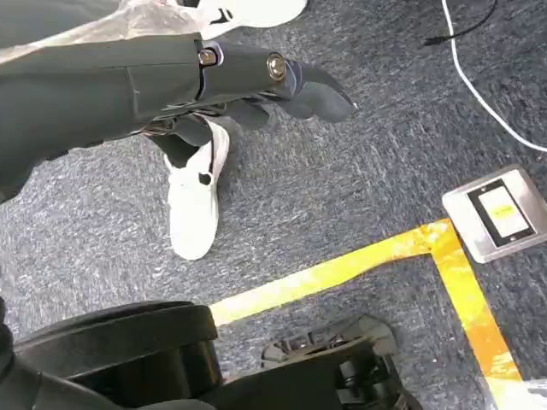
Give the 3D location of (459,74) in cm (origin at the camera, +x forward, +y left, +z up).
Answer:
(62.1, -30.4, 21.4)

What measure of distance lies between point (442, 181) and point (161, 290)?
1.864ft

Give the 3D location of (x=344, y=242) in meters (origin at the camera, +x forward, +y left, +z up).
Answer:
(0.631, -0.118, -0.063)

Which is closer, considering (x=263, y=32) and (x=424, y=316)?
(x=424, y=316)

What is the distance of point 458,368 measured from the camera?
0.533m

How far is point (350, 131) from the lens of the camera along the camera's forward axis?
2.189 feet

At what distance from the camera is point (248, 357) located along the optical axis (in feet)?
2.137

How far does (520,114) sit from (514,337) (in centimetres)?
32.8

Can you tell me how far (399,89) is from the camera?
0.652 meters

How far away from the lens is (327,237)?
642 millimetres

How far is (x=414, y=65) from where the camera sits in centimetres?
65.0

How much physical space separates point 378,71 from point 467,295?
404 millimetres

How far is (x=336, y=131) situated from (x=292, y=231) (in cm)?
19.9

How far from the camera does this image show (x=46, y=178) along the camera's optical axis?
0.966m

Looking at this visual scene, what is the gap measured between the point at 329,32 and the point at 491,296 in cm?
54.4

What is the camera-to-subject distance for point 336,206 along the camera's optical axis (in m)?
0.649

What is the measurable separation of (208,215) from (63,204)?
1.554 ft

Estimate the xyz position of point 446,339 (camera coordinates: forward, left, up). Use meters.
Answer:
(0.546, -0.250, -0.196)

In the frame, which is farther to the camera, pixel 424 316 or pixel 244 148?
pixel 244 148

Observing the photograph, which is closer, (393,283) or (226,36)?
(393,283)

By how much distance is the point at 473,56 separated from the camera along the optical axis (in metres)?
0.620
